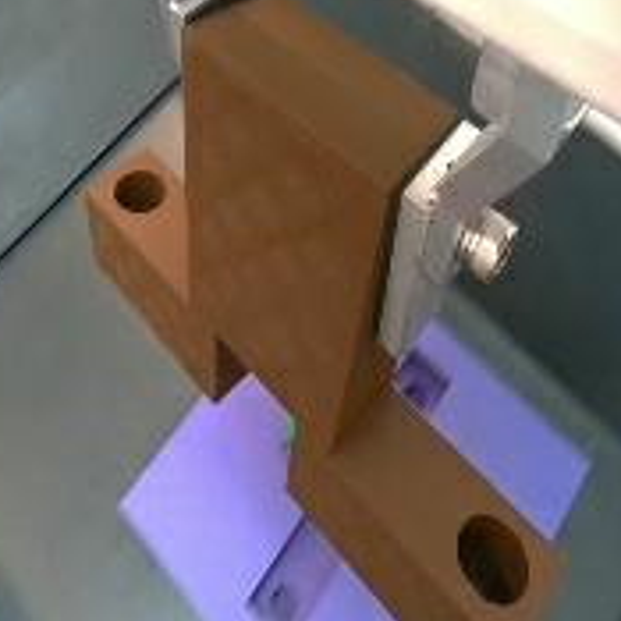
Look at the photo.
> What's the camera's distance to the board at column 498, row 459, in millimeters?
387 millimeters
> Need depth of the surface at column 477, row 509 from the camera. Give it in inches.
6.0 inches
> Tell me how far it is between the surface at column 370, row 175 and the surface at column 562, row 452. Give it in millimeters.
340 millimeters
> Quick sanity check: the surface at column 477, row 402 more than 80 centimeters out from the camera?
no
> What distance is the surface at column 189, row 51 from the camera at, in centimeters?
12.7 centimeters
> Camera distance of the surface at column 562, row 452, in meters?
0.390 meters
